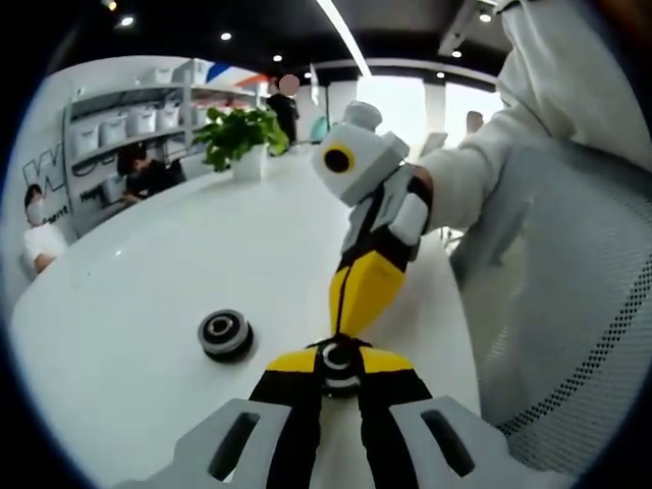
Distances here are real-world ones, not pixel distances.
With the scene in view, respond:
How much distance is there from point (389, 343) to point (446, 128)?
5.308 meters

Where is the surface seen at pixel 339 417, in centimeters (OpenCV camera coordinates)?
(0.4, 9.9, 9.9)

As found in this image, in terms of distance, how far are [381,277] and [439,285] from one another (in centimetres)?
11.6

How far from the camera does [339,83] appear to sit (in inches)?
159.70

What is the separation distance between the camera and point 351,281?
0.125 metres

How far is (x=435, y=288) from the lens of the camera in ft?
0.646

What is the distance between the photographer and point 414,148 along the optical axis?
4.321 m

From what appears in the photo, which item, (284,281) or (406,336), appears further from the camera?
(284,281)

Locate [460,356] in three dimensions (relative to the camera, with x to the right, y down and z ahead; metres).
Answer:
(0.096, 0.080, 0.127)

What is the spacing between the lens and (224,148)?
62.0 centimetres

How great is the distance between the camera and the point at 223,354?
0.122m

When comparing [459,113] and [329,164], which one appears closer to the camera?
[329,164]

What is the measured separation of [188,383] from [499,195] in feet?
1.152

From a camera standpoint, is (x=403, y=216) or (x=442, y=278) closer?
(x=403, y=216)

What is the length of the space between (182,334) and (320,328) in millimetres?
124

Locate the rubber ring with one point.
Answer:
(342, 387)

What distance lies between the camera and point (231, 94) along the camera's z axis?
2215 mm

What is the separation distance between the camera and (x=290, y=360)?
0.090 metres
